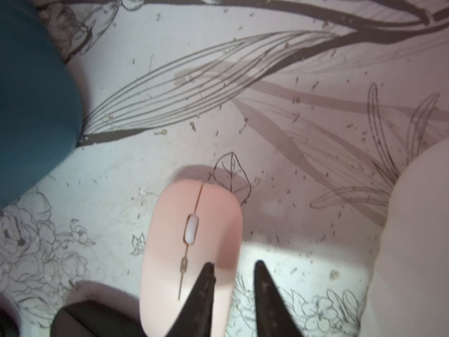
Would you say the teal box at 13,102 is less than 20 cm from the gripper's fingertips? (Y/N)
Y.
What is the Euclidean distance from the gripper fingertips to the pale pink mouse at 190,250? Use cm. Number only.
2.7
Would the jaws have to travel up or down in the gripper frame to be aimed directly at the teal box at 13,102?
up
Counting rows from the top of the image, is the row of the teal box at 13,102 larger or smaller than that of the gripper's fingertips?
Smaller.
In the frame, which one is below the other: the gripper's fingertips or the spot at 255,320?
The spot at 255,320.
